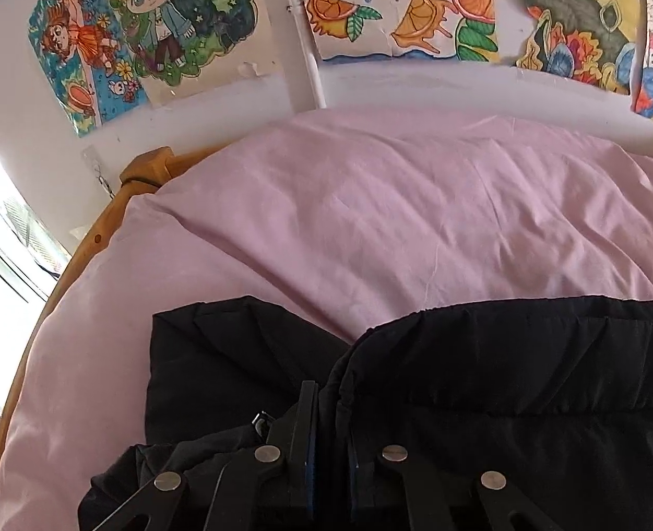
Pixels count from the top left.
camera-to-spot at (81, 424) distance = 0.170 m.
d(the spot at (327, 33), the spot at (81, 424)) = 0.521 m.
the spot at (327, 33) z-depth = 0.365 m.
